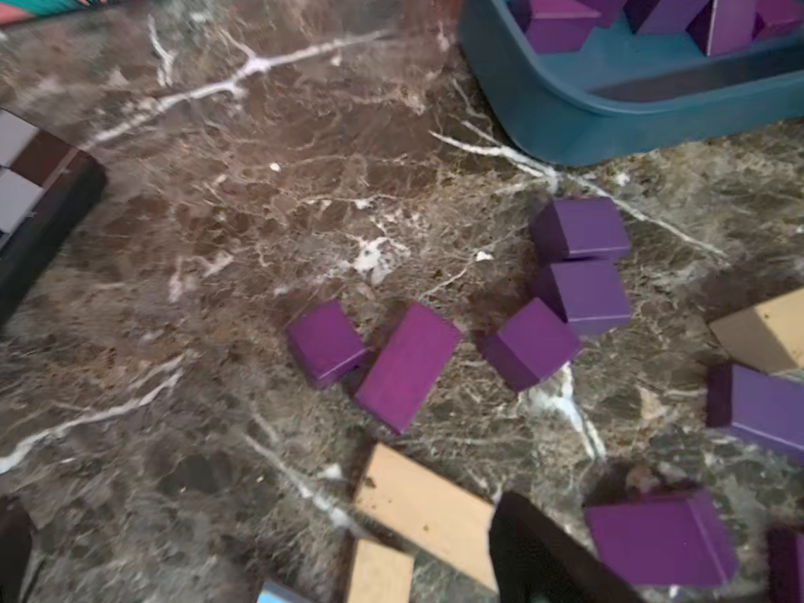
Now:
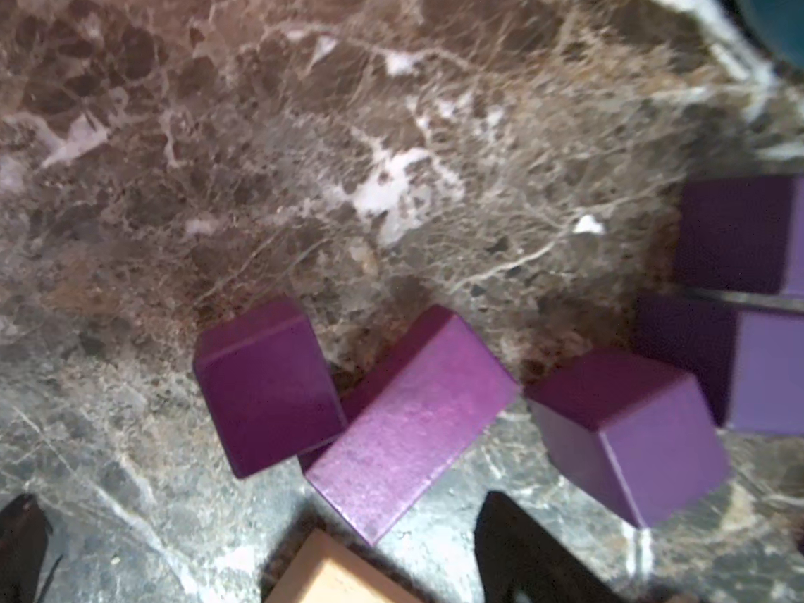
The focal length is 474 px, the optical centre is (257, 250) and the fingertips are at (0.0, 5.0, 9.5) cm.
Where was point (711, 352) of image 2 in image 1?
[548, 288]
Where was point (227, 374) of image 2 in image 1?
[301, 339]
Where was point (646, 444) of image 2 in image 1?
[525, 335]
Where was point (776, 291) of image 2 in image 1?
[568, 254]
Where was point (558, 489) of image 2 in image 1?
[519, 404]
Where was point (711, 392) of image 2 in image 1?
[554, 305]
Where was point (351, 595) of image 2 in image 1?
[397, 462]
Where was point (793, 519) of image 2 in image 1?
[692, 405]
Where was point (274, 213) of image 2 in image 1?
[316, 278]
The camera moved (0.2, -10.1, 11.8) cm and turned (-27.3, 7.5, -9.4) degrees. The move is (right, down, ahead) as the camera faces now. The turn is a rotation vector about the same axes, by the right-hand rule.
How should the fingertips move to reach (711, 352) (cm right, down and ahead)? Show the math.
In image 1: (548, 288)
Lens distortion: small
With the camera's turn undone = (548, 288) rotated by (27.3, -7.5, 9.4) degrees = (490, 102)
Parallax in y = 102 - 352 = -250 px
Pixels from centre = 102 - 250 = -148 px
Depth = (focal length * move down - pixels from centre * move ahead) / parallax = (474 * (-10.1) - (-148) * 11.8) / (-250) = (-4787.4 - (-1746.4)) / (-250) = -3041 / (-250) = 12.2 cm
Right of the camera = (x - centre x) * depth / focal length = (711 - 257) * 12.2 / 474 = 11.7 cm
Down from the camera = (y - centre y) * depth / focal length = (352 - 250) * 12.2 / 474 = 2.6 cm
From the fingertips = (right, down, depth) - fingertips = (11.7, 2.6, 12.2) - (0.0, 5.0, 9.5) = (11.7, -2.4, 2.7) cm
Between the fingers? no
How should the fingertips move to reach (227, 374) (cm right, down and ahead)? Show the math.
In image 1: (301, 339)
Lens distortion: small
With the camera's turn undone = (301, 339) rotated by (27.3, -7.5, 9.4) degrees = (242, 110)
Parallax in y = 110 - 374 = -264 px
Pixels from centre = 110 - 250 = -140 px
Depth = (focal length * move down - pixels from centre * move ahead) / parallax = (474 * (-10.1) - (-140) * 11.8) / (-264) = (-4787.4 - (-1652)) / (-264) = -3135.4 / (-264) = 11.9 cm
Right of the camera ≈ -0.7 cm
Down from the camera ≈ 2.9 cm
From the fingertips = (right, down, depth) - fingertips = (-0.7, 2.9, 11.9) - (0.0, 5.0, 9.5) = (-0.7, -2.1, 2.4) cm
Between the fingers? no
